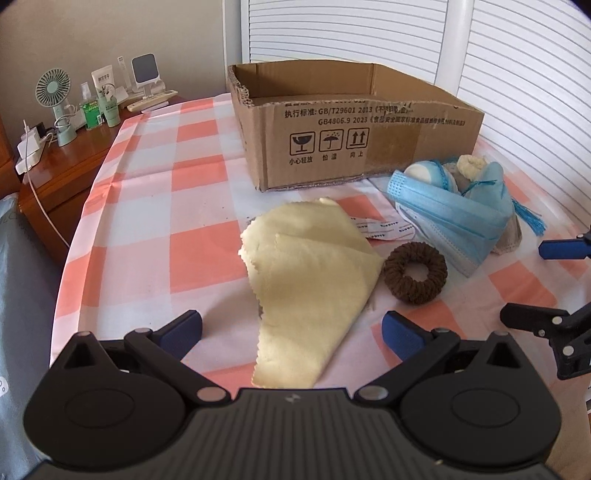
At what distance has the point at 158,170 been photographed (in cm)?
25.8

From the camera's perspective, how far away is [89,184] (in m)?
0.436

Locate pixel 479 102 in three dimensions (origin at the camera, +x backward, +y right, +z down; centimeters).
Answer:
(-37.0, 35.0, -27.2)

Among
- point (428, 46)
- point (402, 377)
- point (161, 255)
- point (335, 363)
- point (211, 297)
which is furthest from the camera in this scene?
point (428, 46)

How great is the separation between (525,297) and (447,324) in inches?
3.43

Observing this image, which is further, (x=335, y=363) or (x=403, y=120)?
(x=403, y=120)

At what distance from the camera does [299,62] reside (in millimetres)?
357

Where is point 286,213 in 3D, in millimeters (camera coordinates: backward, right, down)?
(-182, -4, -23)

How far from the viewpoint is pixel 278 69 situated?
357 mm

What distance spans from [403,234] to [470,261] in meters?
0.056

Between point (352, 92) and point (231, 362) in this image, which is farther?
point (352, 92)

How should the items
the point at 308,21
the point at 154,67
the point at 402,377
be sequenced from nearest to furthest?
the point at 402,377
the point at 154,67
the point at 308,21

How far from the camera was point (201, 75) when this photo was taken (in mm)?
831

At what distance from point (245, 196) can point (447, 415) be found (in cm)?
21.4

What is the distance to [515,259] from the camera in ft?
0.597

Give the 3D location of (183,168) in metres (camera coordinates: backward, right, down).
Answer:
(-0.259, -0.110, -0.082)

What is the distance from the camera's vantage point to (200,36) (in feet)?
2.357

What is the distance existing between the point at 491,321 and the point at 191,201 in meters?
0.250

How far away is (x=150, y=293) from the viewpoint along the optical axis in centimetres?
16.1

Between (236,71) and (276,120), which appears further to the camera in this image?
(236,71)

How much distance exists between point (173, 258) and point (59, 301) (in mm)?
107

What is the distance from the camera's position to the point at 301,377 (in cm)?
12.4

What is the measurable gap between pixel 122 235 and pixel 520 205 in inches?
15.54
